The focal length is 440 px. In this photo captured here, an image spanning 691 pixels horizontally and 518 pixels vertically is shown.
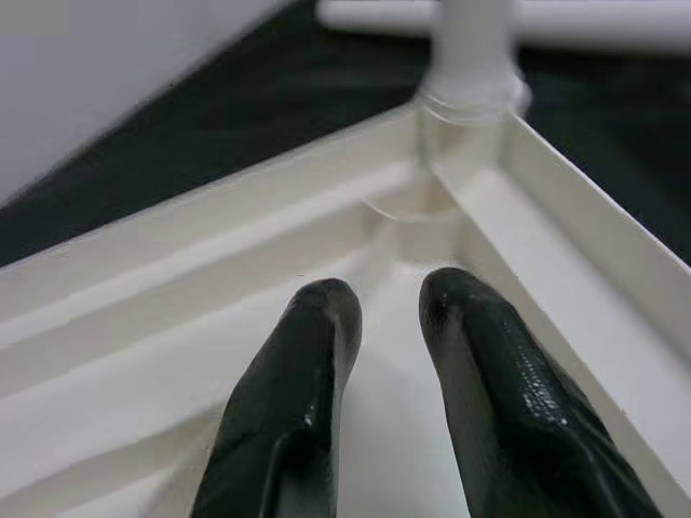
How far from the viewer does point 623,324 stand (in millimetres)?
152

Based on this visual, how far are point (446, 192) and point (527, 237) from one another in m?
0.041

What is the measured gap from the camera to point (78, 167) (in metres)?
0.336

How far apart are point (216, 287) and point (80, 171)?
215mm

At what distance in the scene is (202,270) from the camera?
19.8 centimetres

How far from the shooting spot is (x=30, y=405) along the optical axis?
0.616 feet

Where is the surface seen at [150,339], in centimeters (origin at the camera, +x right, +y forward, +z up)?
(-8.9, 19.4, -3.6)

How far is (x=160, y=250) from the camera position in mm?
209

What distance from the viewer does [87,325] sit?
198 millimetres

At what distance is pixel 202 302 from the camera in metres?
0.197

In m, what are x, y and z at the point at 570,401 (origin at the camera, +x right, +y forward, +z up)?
(0.030, 0.059, -0.019)

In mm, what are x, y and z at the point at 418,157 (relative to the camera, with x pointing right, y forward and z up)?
(34, 215, 50)

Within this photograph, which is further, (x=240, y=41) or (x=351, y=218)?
(x=240, y=41)

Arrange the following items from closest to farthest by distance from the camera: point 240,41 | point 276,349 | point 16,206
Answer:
point 276,349, point 16,206, point 240,41

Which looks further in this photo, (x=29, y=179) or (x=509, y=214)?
(x=29, y=179)

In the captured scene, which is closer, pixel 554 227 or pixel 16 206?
pixel 554 227

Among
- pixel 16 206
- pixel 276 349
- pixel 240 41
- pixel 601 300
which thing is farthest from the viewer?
pixel 240 41

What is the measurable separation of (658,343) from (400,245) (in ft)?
0.331

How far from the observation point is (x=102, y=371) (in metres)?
0.189

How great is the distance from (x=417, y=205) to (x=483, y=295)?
0.441 feet

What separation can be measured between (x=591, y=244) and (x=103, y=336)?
0.211 meters

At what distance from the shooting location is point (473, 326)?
71 mm

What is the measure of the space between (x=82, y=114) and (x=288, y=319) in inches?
14.38
